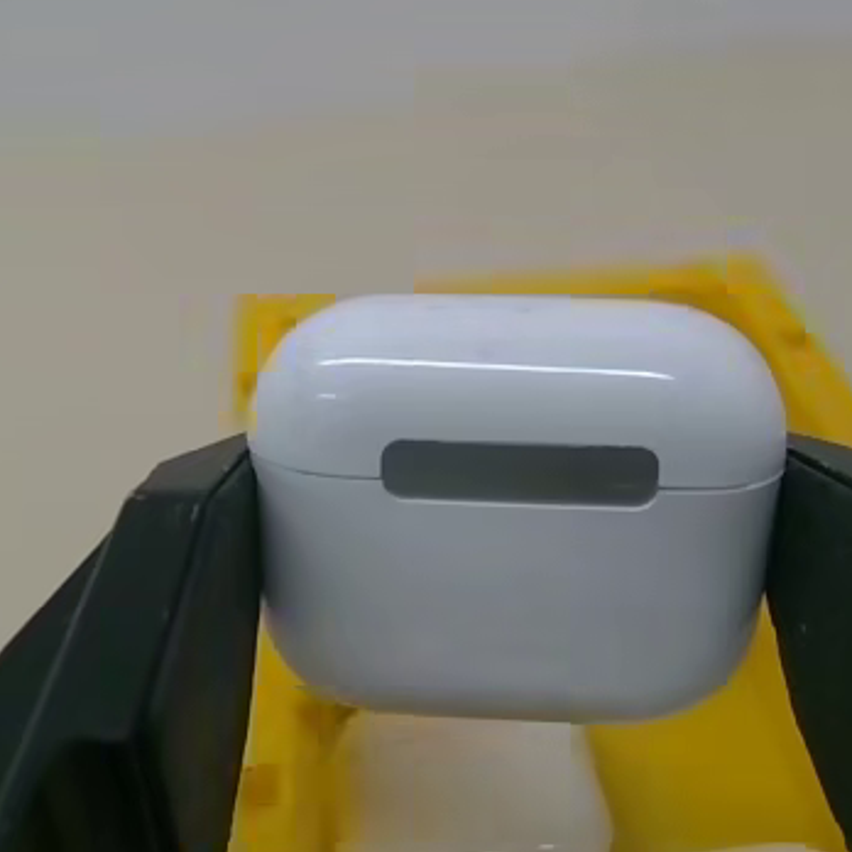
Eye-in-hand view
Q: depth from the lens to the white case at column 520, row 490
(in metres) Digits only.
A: 0.085
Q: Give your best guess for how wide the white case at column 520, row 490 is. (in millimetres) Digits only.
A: 45
